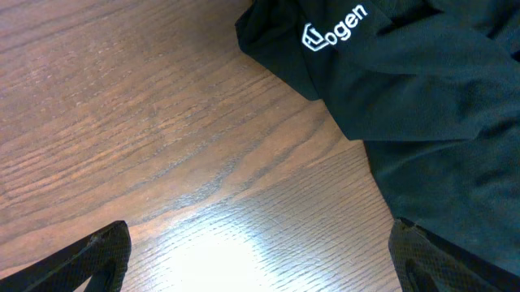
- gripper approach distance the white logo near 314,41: 14.3 cm.
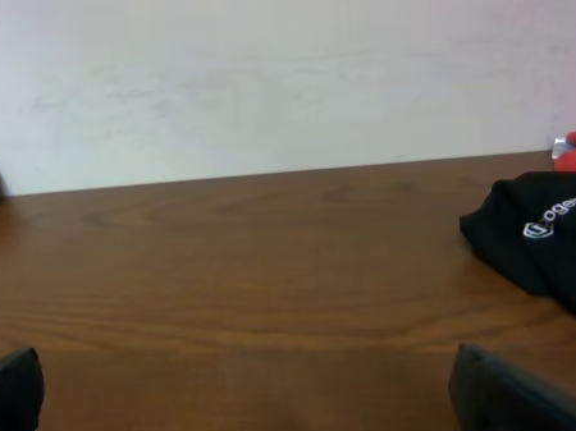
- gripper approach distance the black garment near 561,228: 22.5 cm.
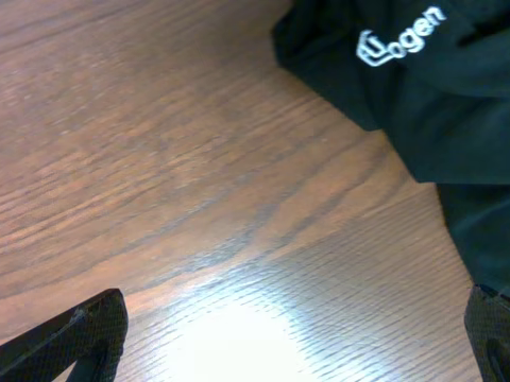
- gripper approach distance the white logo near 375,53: 14.4 cm.
